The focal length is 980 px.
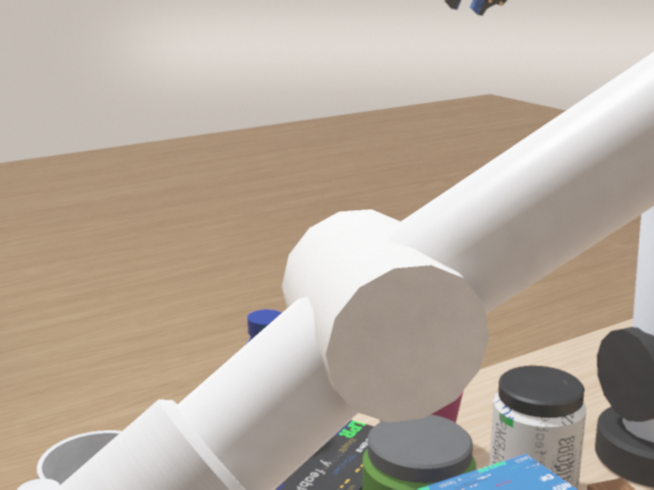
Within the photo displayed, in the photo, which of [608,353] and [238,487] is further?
[608,353]

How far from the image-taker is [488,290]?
0.998 ft

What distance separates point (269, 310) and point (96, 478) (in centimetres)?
50.7

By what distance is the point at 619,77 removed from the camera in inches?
12.06

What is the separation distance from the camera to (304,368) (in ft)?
0.98

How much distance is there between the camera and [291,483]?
2.467ft

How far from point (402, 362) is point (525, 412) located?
1.740ft

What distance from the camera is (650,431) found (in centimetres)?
89.0

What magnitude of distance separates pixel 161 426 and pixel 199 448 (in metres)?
0.01

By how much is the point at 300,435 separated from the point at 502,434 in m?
0.55

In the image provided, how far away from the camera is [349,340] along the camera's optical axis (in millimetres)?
293

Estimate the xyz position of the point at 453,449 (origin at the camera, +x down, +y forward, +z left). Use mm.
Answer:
(147, 706, -90)

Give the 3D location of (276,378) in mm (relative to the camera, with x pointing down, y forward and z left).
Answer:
(41, 299, 15)

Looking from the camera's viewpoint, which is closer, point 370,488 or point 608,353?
point 370,488

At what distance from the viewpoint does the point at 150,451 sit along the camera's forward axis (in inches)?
11.45

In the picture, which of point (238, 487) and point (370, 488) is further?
point (370, 488)

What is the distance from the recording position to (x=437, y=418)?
0.75 meters

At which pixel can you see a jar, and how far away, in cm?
(540,419), 80.0 cm
